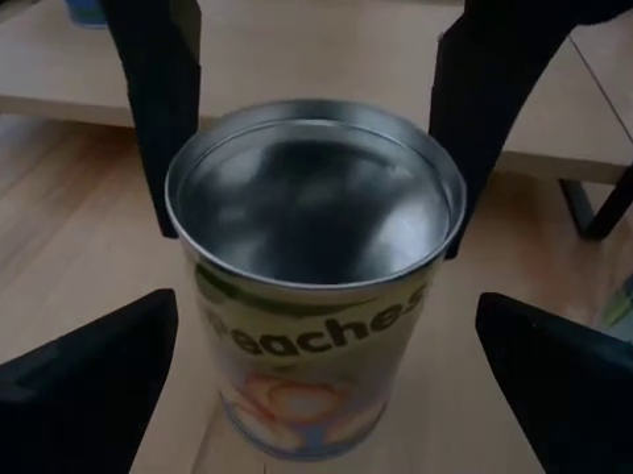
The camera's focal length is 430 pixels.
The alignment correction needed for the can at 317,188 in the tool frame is 5 mm to the left and 31 mm up.
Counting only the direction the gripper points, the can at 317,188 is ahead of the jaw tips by 7 mm.
